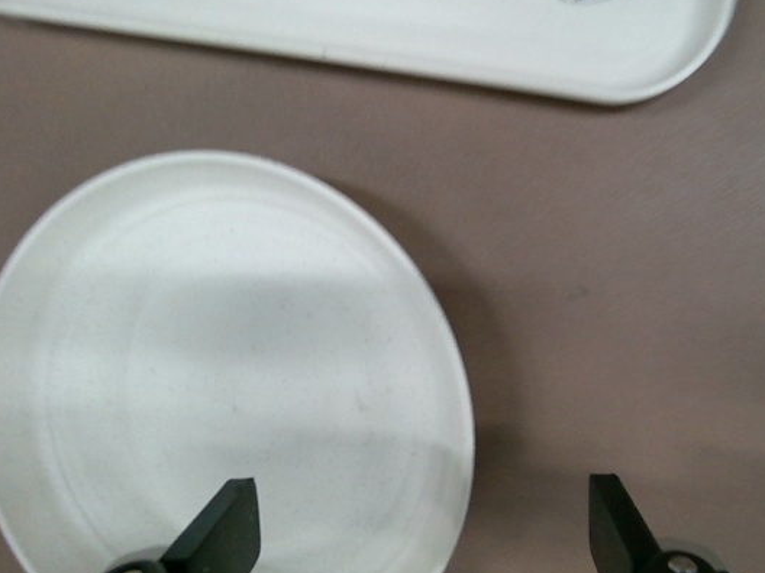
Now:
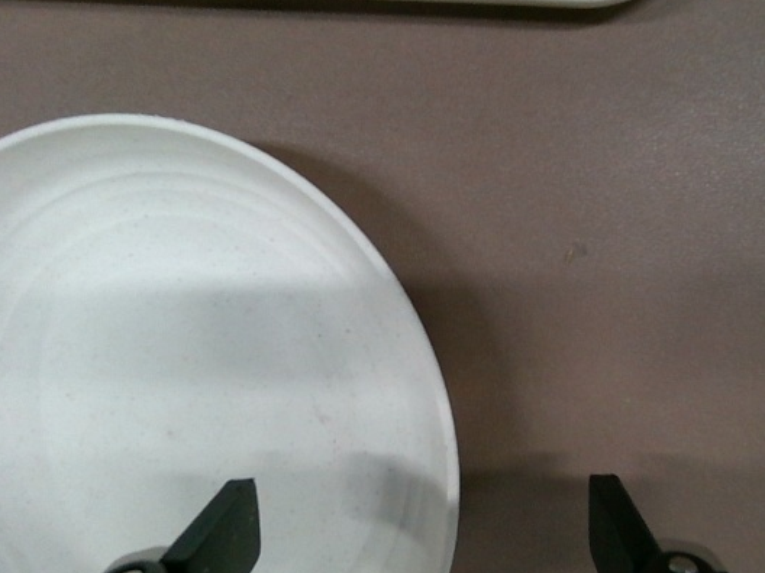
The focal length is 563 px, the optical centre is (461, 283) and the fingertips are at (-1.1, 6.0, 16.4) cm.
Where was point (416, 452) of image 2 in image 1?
[438, 441]
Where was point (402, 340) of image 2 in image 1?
[435, 351]
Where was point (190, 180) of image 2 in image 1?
[272, 205]
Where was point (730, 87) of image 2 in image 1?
[714, 174]
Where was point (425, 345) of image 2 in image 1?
[455, 356]
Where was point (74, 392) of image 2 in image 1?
[157, 368]
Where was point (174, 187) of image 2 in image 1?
[258, 210]
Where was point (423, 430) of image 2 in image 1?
[446, 423]
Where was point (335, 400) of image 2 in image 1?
[374, 393]
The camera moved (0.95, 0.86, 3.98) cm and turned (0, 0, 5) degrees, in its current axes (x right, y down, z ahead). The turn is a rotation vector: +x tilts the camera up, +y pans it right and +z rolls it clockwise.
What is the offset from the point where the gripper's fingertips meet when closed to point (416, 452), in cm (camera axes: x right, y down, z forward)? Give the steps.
Match in image 1: (438, 441)
Lens distortion: small
Without the rotation = (438, 441) rotated by (0, 0, -5) degrees = (452, 442)
Shift in x = 452 − 416 = 36 px
Pixels from centre = 452 − 461 = -9 px
Depth = (focal length × move right − pixels from centre × move ahead) / shift = (563 × 0.95 − (-9) × 3.98) / 36 = (534.85 − (-35.82)) / 36 = 570.67 / 36 = 15.9 cm
Right of the camera = (x − centre x) × depth / focal length = (416 − 461) × 15.9 / 563 = -1.3 cm
Down from the camera = (y − centre y) × depth / focal length = (452 − 283) × 15.9 / 563 = 4.8 cm
Offset = (right, down, depth) − fingertips = (-1.3, 4.8, 15.9) − (-1.1, 6.0, 16.4) = (-0.2, -1.2, -0.5) cm
Between the fingers? maybe
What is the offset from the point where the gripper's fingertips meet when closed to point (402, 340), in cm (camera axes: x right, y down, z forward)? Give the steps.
Match in image 1: (435, 351)
Lens distortion: small
Without the rotation = (435, 351) rotated by (0, 0, -5) degrees = (441, 353)
Shift in x = 441 − 402 = 39 px
Pixels from centre = 441 − 461 = -20 px
Depth = (focal length × move right − pixels from centre × move ahead) / shift = (563 × 0.95 − (-20) × 3.98) / 39 = (534.85 − (-79.6)) / 39 = 614.45 / 39 = 15.8 cm
Right of the camera = (x − centre x) × depth / focal length = (402 − 461) × 15.8 / 563 = -1.7 cm
Down from the camera = (y − centre y) × depth / focal length = (340 − 283) × 15.8 / 563 = 1.6 cm
Offset = (right, down, depth) − fingertips = (-1.7, 1.6, 15.8) − (-1.1, 6.0, 16.4) = (-0.6, -4.4, -0.6) cm
Between the fingers? no
